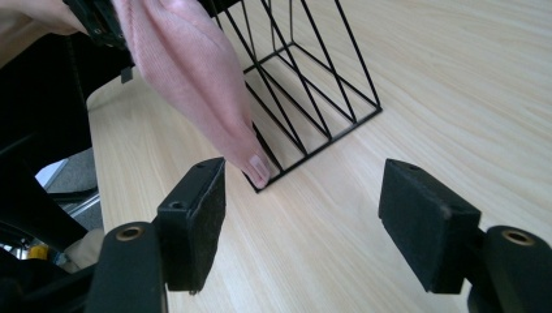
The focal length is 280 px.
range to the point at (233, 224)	0.281m
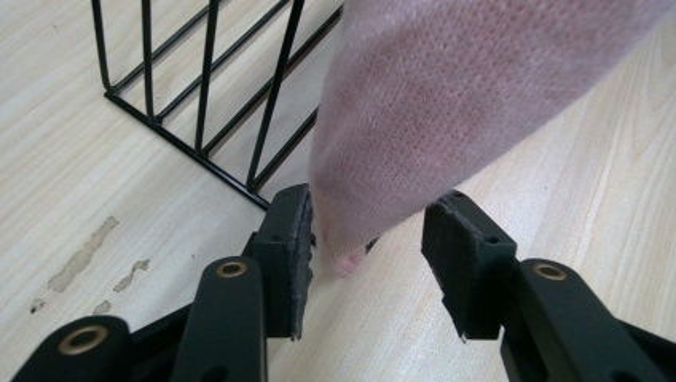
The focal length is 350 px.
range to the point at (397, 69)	0.070m
